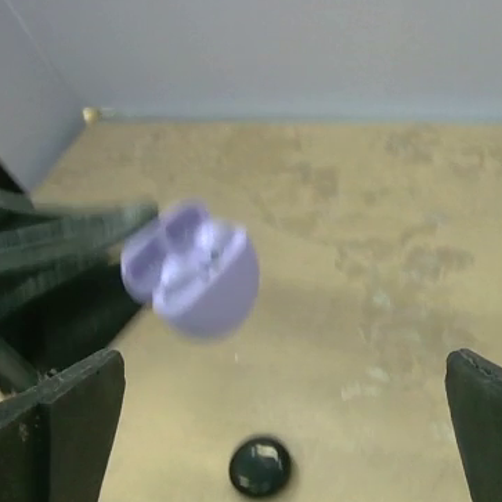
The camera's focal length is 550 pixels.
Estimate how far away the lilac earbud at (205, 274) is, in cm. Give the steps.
Physical span ~ 5.2 cm
Edges: (142, 229), (251, 308)
Apparent span = sqrt((251 - 142)**2 + (308 - 229)**2) = 135 px
Depth = focal length * physical span / apparent span = 550 * 5.2 / 135 = 21.2 cm
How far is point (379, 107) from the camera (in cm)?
64.2
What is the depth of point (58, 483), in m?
0.108
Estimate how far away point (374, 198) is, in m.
0.556
